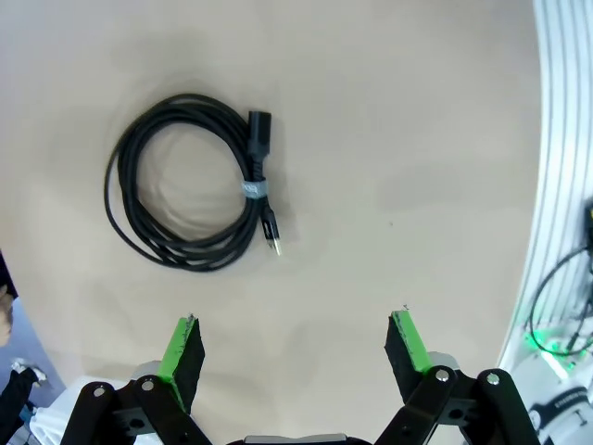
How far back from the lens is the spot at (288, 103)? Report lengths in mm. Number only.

237

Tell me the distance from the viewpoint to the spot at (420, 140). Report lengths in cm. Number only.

24.1

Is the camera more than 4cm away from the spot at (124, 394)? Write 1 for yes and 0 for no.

1

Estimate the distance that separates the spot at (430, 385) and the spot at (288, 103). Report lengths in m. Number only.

0.209

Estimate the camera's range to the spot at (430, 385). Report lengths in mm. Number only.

88

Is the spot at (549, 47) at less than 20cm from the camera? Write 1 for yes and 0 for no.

0

